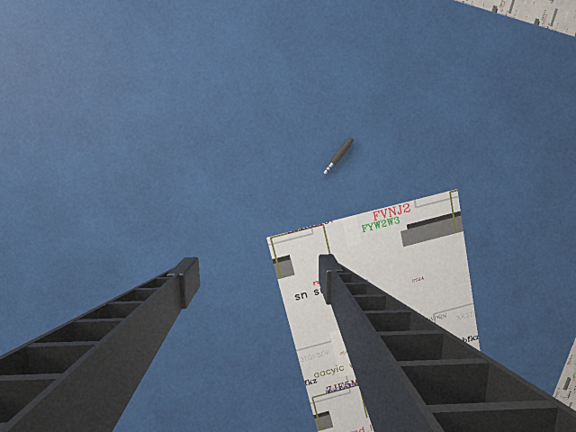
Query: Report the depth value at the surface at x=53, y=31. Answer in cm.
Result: About 26.8 cm
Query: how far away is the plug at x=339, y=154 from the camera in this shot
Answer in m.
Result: About 0.296 m
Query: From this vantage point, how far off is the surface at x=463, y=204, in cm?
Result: About 32.2 cm
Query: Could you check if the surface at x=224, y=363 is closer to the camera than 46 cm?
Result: Yes
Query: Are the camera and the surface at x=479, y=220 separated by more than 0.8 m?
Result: No
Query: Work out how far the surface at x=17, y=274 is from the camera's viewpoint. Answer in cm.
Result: About 30.1 cm
